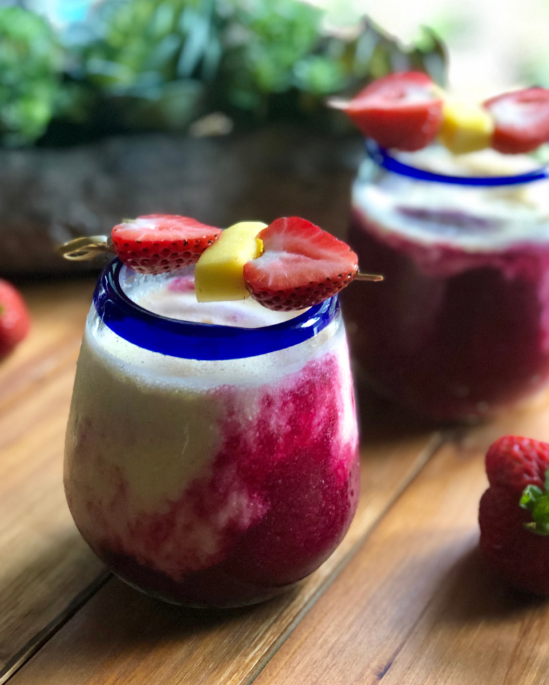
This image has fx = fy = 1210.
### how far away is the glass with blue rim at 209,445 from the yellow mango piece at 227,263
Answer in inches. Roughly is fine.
2 in.

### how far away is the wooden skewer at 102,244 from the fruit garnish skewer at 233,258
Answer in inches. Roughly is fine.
2 in.

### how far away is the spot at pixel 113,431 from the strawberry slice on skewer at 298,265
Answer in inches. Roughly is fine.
3 in.

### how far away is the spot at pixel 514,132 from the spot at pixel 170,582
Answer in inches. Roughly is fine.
9 in.

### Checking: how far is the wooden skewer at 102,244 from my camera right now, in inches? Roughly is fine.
16 in.

